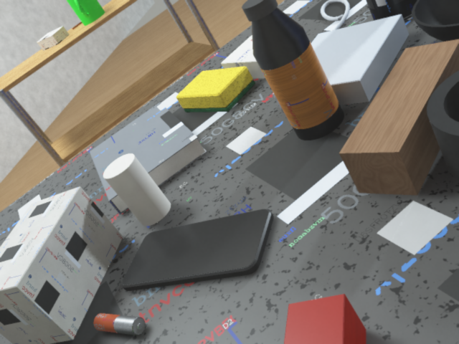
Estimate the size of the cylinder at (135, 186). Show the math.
Physical size ≈ 7.7 cm
Endpoints: (114, 160), (161, 219)
Size in pixels = √((161 - 114)² + (219 - 160)²) = 75 px
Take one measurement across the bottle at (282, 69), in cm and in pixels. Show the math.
Physical size ≈ 5.1 cm
Endpoints: (265, 78), (315, 53)
Size in pixels = √((315 - 265)² + (78 - 53)²) = 56 px
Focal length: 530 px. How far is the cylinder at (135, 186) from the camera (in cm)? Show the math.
Depth = focal length · physical size / size in pixels = 530 · 7.7 / 75 = 54.4 cm
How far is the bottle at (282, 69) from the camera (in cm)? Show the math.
Depth = focal length · physical size / size in pixels = 530 · 5.1 / 56 = 48.3 cm
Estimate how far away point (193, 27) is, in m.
3.870
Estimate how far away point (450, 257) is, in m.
0.334
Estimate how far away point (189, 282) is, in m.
0.443
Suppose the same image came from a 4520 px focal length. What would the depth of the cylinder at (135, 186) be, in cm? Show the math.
Depth = focal length · physical size / size in pixels = 4520 · 7.7 / 75 = 464.1 cm
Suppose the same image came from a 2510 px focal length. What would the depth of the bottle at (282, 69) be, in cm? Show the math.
Depth = focal length · physical size / size in pixels = 2510 · 5.1 / 56 = 228.6 cm
